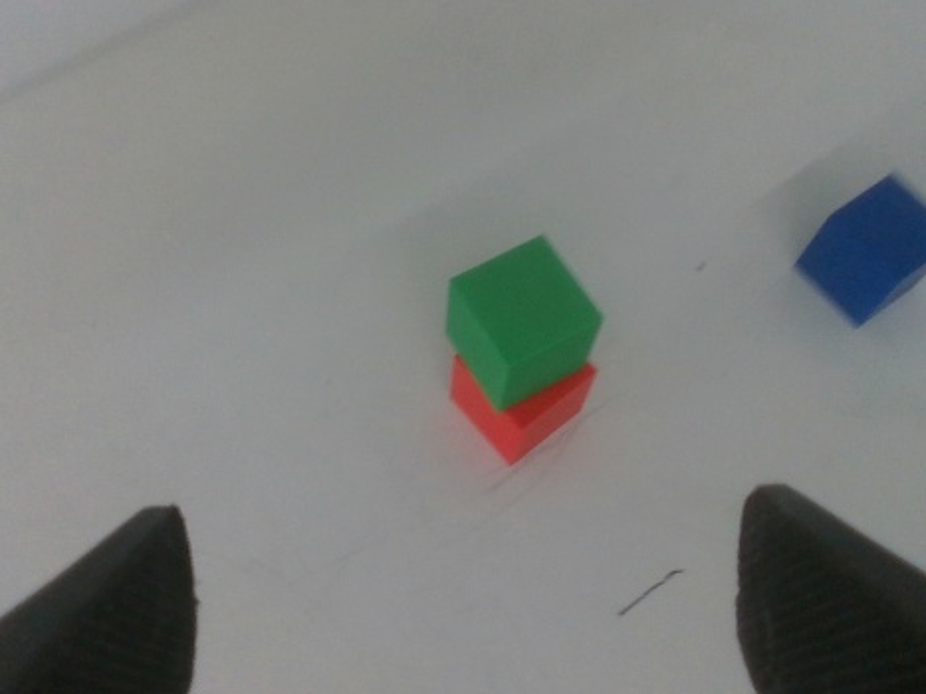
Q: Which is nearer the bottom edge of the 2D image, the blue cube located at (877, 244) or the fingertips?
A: the fingertips
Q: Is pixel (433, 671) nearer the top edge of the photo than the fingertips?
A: no
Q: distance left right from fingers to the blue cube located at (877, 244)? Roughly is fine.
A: right by 21 cm
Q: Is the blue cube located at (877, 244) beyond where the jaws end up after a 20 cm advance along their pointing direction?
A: yes
